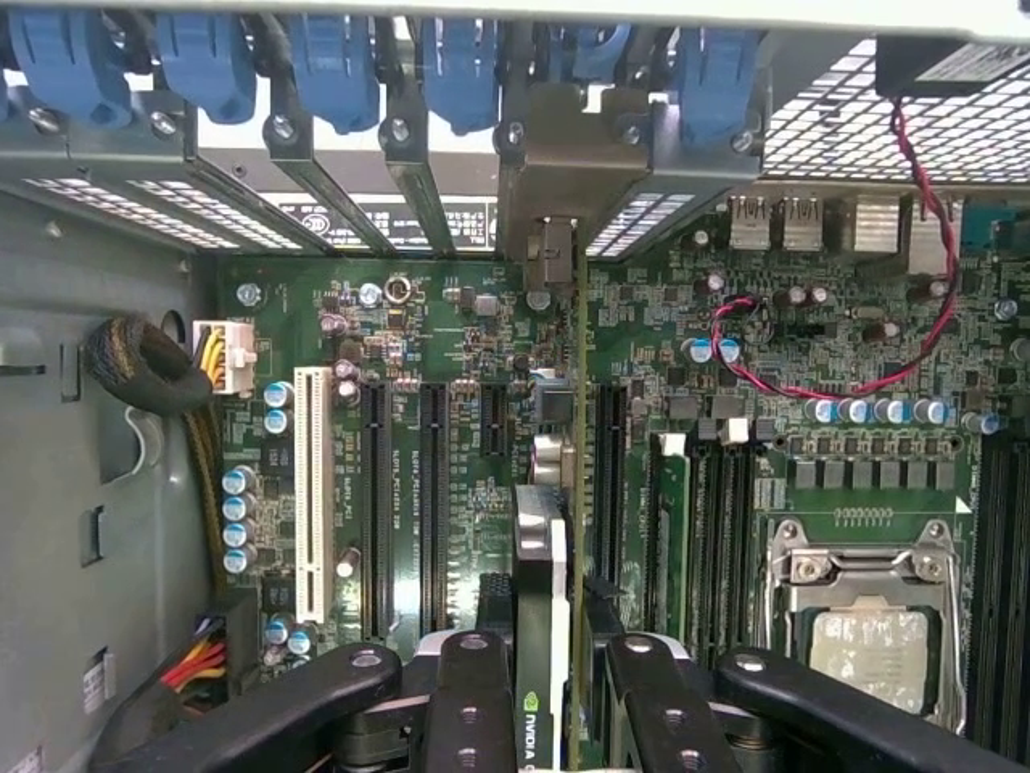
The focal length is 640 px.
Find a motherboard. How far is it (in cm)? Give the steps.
Position in the image: (795, 527)
Endpoints: (254, 476), (979, 466)
Apparent size = √((979 − 254)² + (476 − 466)²) = 725 px
True size ≈ 26.3 cm
Distance from the camera = focal length × true size ÷ apparent size = 640 × 26.3 ÷ 725 = 23.2 cm
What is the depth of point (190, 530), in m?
0.212
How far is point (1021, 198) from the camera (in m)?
0.201
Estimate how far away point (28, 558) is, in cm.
14.0
